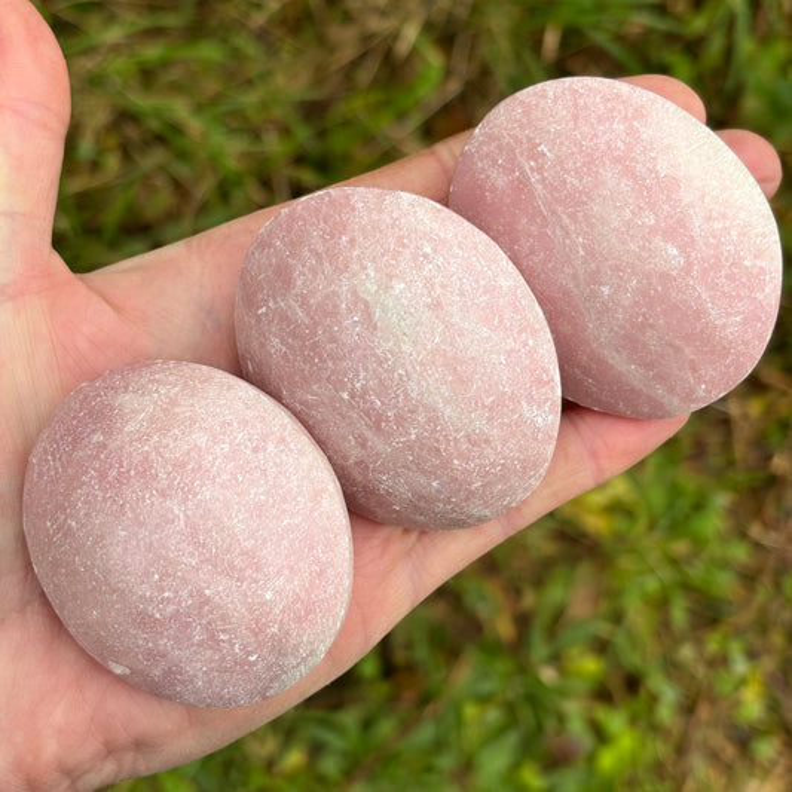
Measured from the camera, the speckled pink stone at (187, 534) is 25.8 cm away.
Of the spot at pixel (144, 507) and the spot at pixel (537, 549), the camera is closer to the spot at pixel (144, 507).
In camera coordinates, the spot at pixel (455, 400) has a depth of 27.0 cm.
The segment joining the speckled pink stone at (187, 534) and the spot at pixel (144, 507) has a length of 0.9 cm.
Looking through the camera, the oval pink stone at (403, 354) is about 26.8 cm away.
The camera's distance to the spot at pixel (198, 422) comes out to 26.3 cm.
